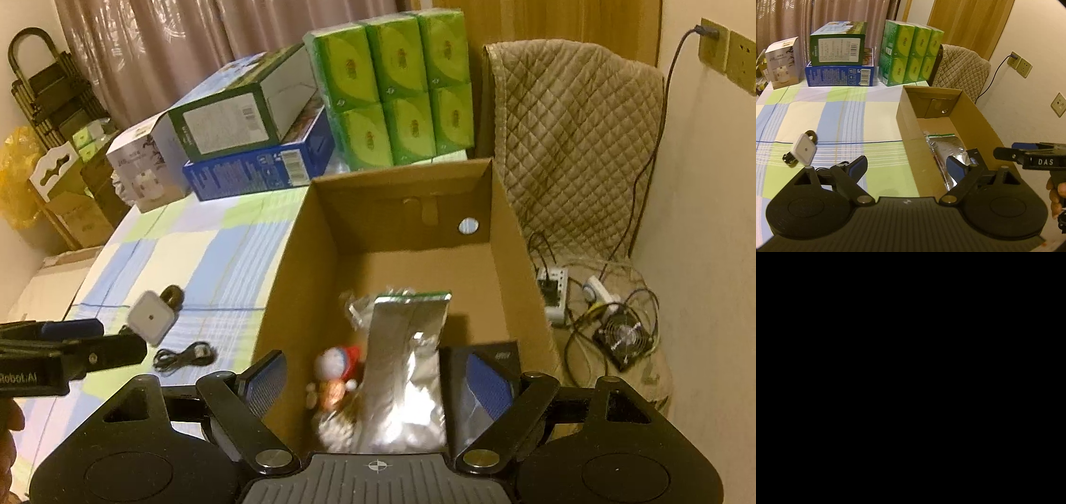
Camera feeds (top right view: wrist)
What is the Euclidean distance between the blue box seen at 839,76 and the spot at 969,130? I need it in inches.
About 20.0 inches apart.
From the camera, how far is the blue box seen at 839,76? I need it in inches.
Its depth is about 19.4 inches.
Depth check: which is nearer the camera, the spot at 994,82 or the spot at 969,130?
Pretty sure it's the spot at 969,130.
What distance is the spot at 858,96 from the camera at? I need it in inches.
It's roughly 20.0 inches from the lens.
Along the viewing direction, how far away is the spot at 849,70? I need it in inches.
About 19.0 inches from the camera.
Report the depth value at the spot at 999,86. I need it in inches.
Looks like 30.1 inches.
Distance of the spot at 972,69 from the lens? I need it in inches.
Roughly 30.4 inches from the viewpoint.
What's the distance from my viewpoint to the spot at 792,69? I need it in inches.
About 16.3 inches from the camera.
